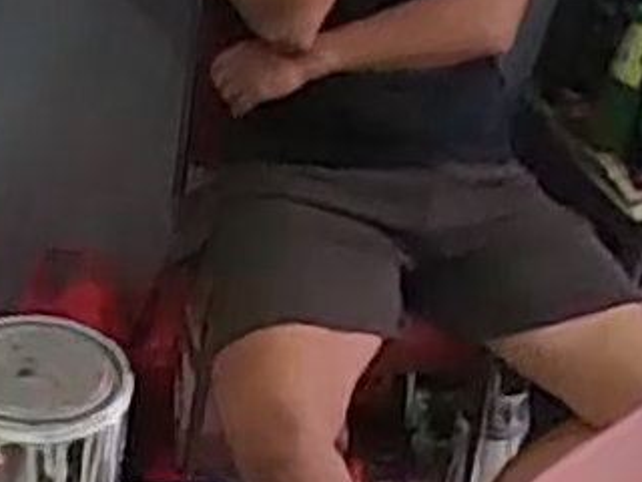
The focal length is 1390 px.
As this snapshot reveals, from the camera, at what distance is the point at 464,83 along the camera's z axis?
6.578 ft

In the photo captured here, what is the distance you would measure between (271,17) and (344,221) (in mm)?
293

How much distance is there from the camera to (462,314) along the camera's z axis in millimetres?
1893

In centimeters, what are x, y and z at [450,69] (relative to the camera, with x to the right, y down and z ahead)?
(17.9, -23.9, 195.4)

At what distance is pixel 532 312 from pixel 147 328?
532mm

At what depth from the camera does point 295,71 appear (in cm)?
178.4

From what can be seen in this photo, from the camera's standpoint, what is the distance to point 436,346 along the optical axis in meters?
1.807

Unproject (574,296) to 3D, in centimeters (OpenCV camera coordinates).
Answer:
(36.2, 7.9, 202.2)

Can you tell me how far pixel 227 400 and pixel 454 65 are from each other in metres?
0.614

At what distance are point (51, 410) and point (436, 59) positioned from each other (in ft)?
4.108

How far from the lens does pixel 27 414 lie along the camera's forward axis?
0.755 m

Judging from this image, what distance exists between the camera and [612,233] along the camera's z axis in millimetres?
2031

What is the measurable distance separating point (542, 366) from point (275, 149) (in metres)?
0.461

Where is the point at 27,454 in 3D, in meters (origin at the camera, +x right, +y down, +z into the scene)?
(-0.162, 0.118, 0.758)

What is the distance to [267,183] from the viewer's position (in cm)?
172.0

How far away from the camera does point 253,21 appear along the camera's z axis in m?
1.853

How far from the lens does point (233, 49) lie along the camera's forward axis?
5.995 feet
